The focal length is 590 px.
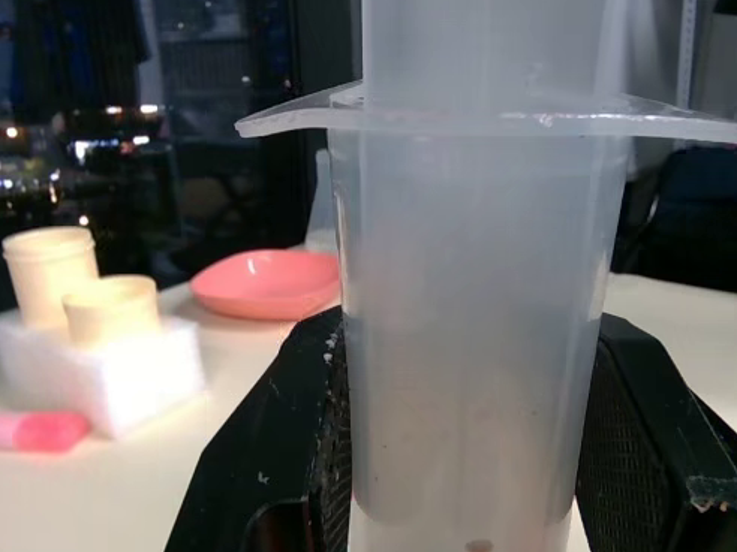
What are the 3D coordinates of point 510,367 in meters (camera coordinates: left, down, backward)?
(-0.017, 0.011, -0.072)

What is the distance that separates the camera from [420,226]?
2.71 inches

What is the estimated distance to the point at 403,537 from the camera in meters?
0.082

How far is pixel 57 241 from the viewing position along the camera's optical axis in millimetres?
451

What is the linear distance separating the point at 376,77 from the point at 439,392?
0.128 feet

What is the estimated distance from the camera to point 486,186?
0.217 ft

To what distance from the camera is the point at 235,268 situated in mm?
674

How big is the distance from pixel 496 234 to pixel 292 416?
0.105 ft

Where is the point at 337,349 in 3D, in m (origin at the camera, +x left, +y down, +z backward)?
(0.004, 0.010, -0.083)

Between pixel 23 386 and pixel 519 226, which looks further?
pixel 23 386

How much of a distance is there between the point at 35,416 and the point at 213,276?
0.271 metres

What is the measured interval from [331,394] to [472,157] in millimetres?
34

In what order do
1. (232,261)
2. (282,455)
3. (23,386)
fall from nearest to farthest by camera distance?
(282,455)
(23,386)
(232,261)

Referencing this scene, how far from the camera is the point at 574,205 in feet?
0.222

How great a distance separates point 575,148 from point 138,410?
399mm

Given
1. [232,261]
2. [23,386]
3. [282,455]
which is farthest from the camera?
[232,261]

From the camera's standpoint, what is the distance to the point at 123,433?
40.0 cm

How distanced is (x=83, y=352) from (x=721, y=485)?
41.0 cm

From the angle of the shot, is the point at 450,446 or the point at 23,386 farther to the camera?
the point at 23,386

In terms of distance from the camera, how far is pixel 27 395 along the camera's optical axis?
1.474 ft

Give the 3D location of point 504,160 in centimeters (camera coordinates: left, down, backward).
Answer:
(-1.5, -1.3, -6.5)

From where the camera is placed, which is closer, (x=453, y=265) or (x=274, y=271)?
(x=453, y=265)

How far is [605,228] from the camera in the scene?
0.235 feet
